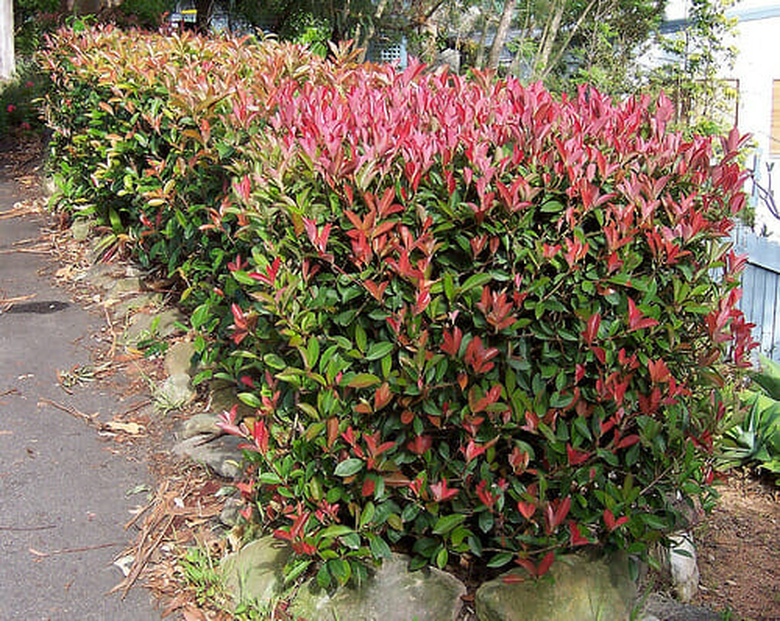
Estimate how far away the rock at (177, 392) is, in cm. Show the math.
Endpoints: (153, 394), (195, 394)
Physical size ≈ 22.3 cm
Size in pixels = 195 - 153 = 42 px
Focal length ≈ 810 px
Depth = focal length × physical size / size in pixels = 810 × 22.3 / 42 = 430.1 cm
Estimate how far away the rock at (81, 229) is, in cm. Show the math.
Endpoints: (80, 219), (80, 242)
Physical size ≈ 18.8 cm
Size in pixels = 242 - 219 = 23 px
Depth = focal length × physical size / size in pixels = 810 × 18.8 / 23 = 662.1 cm
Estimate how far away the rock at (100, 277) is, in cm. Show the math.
Endpoints: (85, 277), (115, 278)
Physical size ≈ 21.3 cm
Size in pixels = √((115 - 85)² + (278 - 277)²) = 30 px
Depth = focal length × physical size / size in pixels = 810 × 21.3 / 30 = 575.1 cm
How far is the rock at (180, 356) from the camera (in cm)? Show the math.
Endpoints: (178, 342), (178, 374)
Physical size ≈ 17.9 cm
Size in pixels = 374 - 342 = 32 px
Depth = focal length × physical size / size in pixels = 810 × 17.9 / 32 = 453.1 cm
